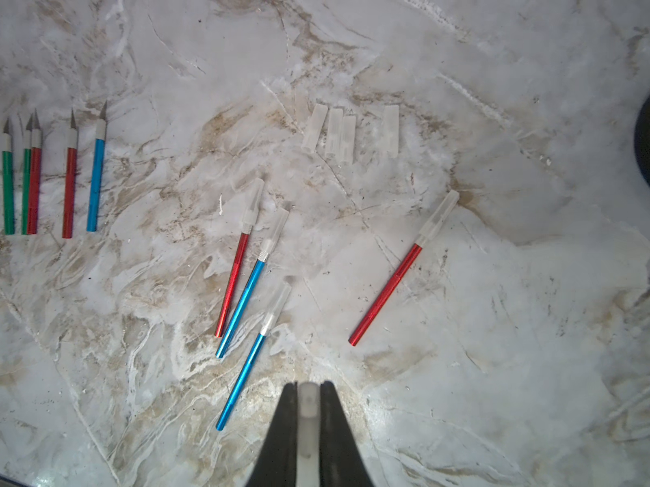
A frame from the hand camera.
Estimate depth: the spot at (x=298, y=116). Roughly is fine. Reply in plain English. Approximately 0.25 meters.
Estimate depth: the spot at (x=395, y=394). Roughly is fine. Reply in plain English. Approximately 0.23 meters.
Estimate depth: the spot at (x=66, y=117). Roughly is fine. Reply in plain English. Approximately 0.30 meters.
